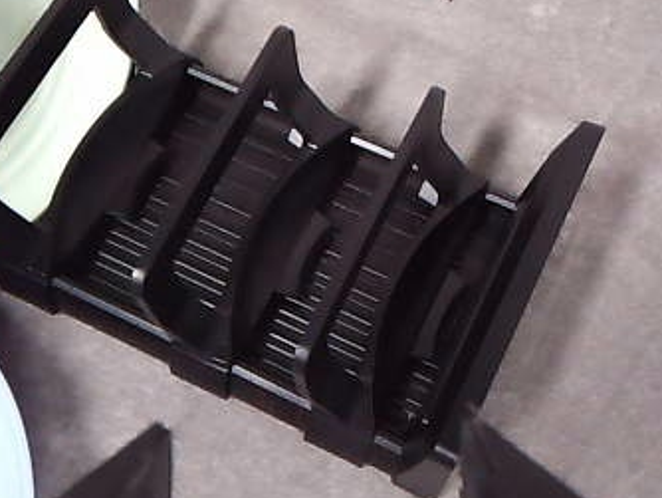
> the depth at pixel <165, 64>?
34.6 centimetres
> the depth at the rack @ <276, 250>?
32.9 centimetres
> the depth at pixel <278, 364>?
31.7 centimetres
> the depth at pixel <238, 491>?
32.0 centimetres
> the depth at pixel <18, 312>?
34.6 centimetres
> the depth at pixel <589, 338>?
33.9 centimetres
